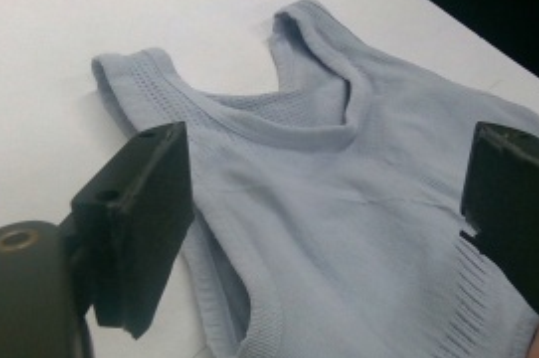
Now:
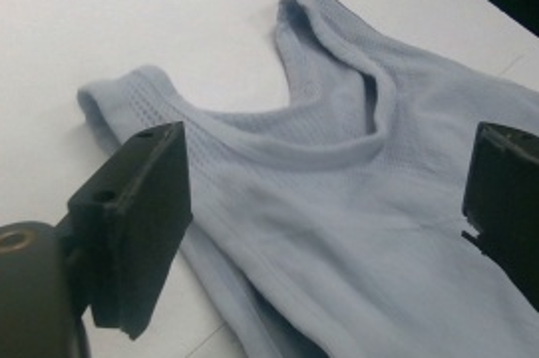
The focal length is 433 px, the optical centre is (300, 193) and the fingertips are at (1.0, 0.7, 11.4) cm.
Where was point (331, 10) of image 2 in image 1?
[323, 24]
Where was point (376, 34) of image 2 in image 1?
[362, 45]
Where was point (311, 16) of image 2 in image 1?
[303, 28]
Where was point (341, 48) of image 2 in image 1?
[328, 56]
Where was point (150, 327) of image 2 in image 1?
[152, 326]
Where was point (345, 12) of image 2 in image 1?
[336, 25]
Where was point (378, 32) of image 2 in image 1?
[365, 43]
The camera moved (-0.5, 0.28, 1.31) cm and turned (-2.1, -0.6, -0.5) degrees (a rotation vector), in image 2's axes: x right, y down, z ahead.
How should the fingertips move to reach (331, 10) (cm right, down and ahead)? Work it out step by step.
Same point in image 1: (323, 24)
Lens distortion: small
Corrected for the turn = (323, 24) rotated by (2.1, 0.6, 0.5) degrees = (330, 6)
Parallax in y = 6 − 10 = -4 px, too small to triangulate
Depth ≈ 33.1 cm
Right of the camera = (x − centre x) × depth / focal length = (331 − 300) × 33.1 / 433 = 2.4 cm
Down from the camera = (y − centre y) × depth / focal length = (10 − 193) × 33.1 / 433 = -14.0 cm
Offset = (right, down, depth) − fingertips = (2.4, -14.0, 33.1) − (1.0, 0.7, 11.4) = (1.4, -14.7, 21.7) cm
Is that point where the fingertips would close? no
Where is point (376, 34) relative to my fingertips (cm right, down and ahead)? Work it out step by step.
Same point in image 1: (362, 45)
Lens distortion: small
Corrected for the turn = (362, 45) rotated by (2.1, 0.6, 0.5) degrees = (369, 27)
Parallax in x = 369 − 376 = -7 px, too small to triangulate
Depth ≈ 33.3 cm
Right of the camera = (x − centre x) × depth / focal length = (376 − 300) × 33.3 / 433 = 5.8 cm
Down from the camera = (y − centre y) × depth / focal length = (34 − 193) × 33.3 / 433 = -12.2 cm
Offset = (right, down, depth) − fingertips = (5.8, -12.2, 33.3) − (1.0, 0.7, 11.4) = (4.8, -12.9, 21.9) cm
Is that point where the fingertips would close? no
